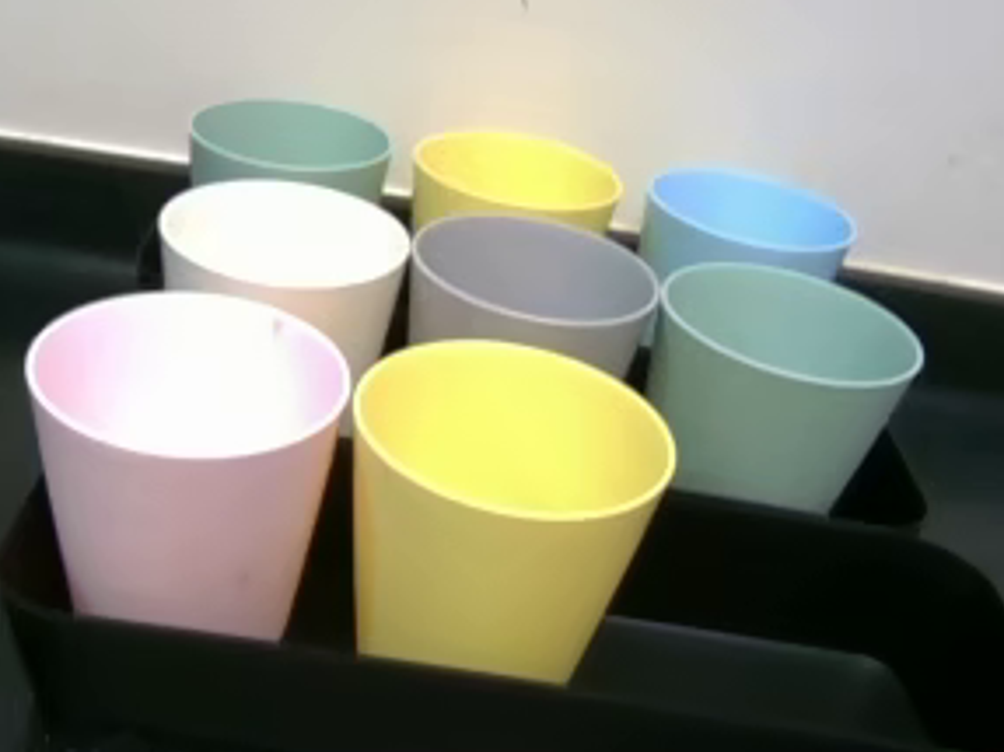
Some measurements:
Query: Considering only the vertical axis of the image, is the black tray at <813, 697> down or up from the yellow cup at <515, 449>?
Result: down
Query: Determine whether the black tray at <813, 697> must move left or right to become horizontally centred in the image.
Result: left
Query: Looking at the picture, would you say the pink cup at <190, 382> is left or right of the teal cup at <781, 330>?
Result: left
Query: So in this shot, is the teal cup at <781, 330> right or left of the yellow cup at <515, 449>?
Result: right
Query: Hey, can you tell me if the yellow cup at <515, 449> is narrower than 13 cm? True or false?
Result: true
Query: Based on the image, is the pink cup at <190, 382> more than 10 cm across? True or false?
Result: false
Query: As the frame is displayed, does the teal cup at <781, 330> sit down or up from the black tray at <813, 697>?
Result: up
